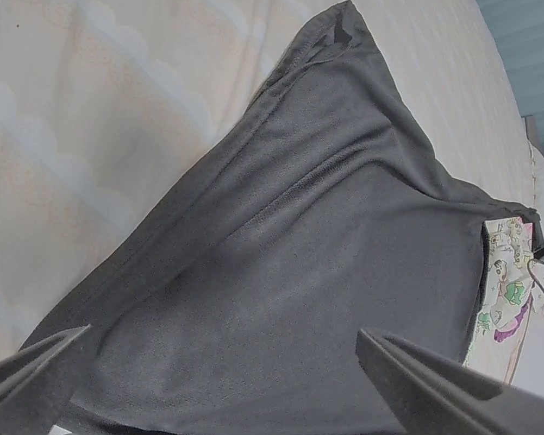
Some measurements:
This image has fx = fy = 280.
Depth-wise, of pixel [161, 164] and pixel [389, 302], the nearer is pixel [161, 164].
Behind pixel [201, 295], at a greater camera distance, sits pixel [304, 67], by 4.3 cm.
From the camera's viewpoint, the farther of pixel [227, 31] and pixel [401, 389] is pixel [227, 31].
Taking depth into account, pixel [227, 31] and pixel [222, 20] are 0.9 cm apart.
